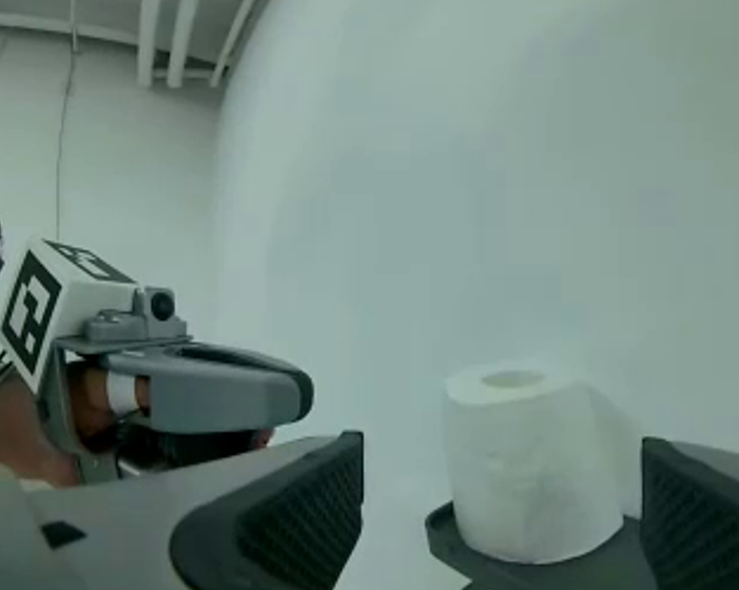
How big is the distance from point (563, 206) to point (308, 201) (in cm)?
54.6

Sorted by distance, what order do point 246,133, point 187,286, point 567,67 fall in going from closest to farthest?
point 567,67 → point 246,133 → point 187,286

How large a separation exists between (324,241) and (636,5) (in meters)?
0.55

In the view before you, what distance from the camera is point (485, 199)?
30.7 cm

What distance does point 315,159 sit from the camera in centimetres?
67.8

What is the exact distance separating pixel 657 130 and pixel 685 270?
9.8cm

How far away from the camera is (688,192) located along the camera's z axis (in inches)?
6.07

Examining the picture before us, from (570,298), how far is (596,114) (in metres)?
0.14

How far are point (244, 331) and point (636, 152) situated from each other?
3.964ft

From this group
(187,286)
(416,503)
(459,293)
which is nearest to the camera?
(459,293)

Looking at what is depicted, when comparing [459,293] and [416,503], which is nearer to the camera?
[459,293]

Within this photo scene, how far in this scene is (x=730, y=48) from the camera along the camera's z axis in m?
0.12

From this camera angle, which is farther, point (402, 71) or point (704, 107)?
point (402, 71)

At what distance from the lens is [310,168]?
695 mm

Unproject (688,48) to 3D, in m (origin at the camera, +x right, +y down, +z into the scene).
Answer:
(0.198, -0.167, 0.139)

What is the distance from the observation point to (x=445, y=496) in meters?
0.37

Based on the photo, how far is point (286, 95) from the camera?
0.89 meters

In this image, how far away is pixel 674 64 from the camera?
0.15 m

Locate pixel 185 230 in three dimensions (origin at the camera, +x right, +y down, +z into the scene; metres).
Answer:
(-1.144, -0.374, 2.210)

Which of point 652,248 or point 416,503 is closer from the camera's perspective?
point 652,248

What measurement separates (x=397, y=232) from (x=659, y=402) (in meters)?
0.33

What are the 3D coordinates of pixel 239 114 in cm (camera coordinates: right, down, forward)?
(-61.8, -78.1, 153.8)

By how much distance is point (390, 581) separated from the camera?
48.1 centimetres
